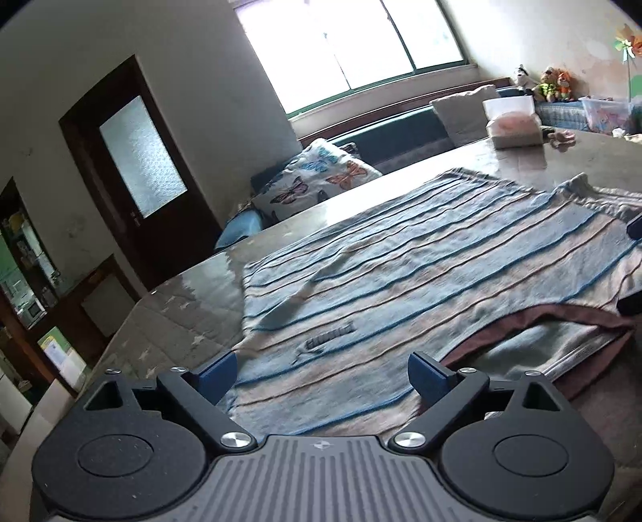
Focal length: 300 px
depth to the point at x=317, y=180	1.57 m
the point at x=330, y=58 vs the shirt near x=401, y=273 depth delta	1.89 m
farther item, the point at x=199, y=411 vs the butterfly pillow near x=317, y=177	the butterfly pillow near x=317, y=177
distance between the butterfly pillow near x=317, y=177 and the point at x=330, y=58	1.60 m
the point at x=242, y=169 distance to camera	1.92 m
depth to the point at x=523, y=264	0.22 m
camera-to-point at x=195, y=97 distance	1.63 m
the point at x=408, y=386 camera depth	0.18 m
